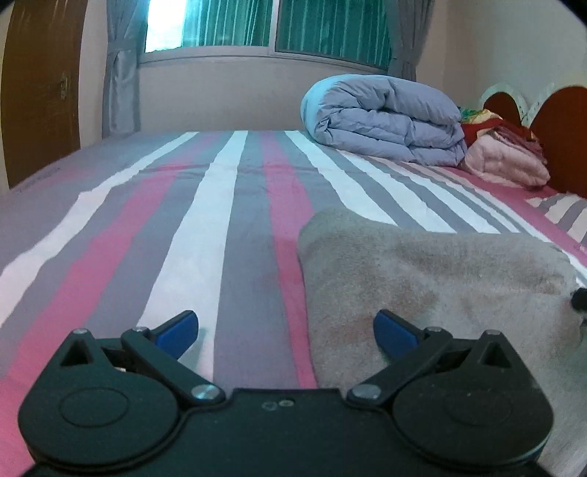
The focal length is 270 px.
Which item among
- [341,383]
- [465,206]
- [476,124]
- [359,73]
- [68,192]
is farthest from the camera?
[359,73]

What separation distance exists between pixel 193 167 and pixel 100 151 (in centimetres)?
44.9

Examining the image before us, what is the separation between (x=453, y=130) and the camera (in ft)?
2.430

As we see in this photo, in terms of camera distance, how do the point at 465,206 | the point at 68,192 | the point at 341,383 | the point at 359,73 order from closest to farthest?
the point at 341,383, the point at 68,192, the point at 465,206, the point at 359,73

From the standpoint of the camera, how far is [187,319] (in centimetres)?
12.3

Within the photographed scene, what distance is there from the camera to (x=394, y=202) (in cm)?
37.0

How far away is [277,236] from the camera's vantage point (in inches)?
9.95

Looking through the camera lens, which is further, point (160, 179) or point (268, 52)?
point (268, 52)

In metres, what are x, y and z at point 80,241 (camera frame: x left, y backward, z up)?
(0.215, -0.222, 0.009)

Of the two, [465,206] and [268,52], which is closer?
[465,206]

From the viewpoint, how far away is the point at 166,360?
2.86 inches

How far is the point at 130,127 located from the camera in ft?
3.952

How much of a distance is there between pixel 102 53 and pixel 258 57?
98.9 cm

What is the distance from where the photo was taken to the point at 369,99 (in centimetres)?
69.1

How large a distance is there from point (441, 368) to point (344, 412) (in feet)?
0.169

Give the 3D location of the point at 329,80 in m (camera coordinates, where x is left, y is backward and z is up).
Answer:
(-0.132, -0.768, 0.561)

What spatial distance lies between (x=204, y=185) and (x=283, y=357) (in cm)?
30.0

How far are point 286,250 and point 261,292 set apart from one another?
2.40 inches

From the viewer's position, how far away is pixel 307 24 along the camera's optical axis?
1268 millimetres

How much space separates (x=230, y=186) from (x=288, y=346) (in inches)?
10.93

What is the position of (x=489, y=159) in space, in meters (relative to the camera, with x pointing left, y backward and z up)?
(-0.697, -0.721, 0.318)

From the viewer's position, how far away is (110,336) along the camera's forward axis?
0.439ft

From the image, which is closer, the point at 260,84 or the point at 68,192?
the point at 68,192
